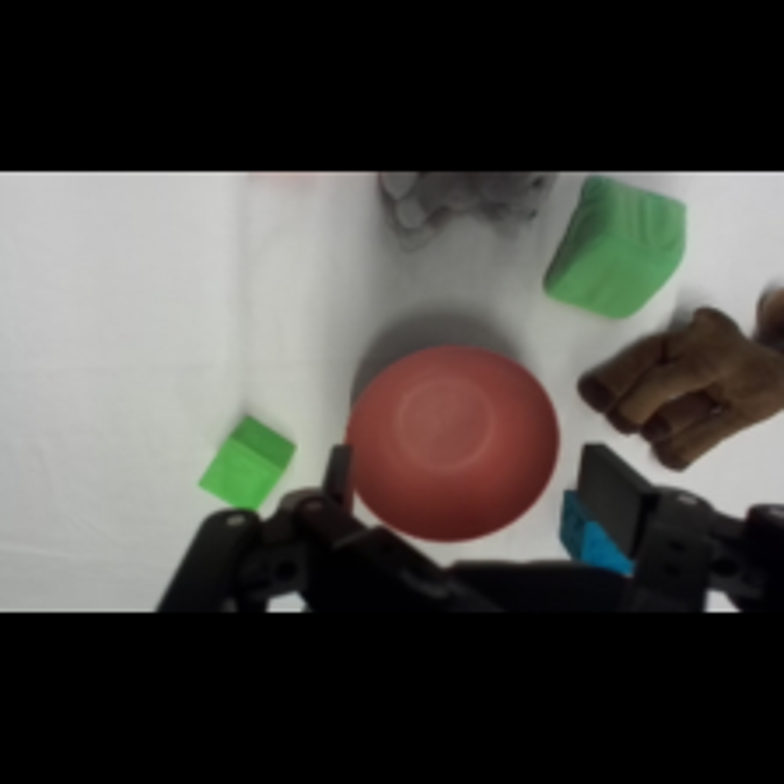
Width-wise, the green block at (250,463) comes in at 51 millimetres.
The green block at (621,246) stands 50 millimetres high.
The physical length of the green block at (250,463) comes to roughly 73 millimetres.
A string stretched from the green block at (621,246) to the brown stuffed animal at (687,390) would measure 137 millimetres.
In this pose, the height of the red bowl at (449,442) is 54 millimetres.
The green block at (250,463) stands 51 millimetres high.
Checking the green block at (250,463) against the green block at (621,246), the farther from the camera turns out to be the green block at (250,463).
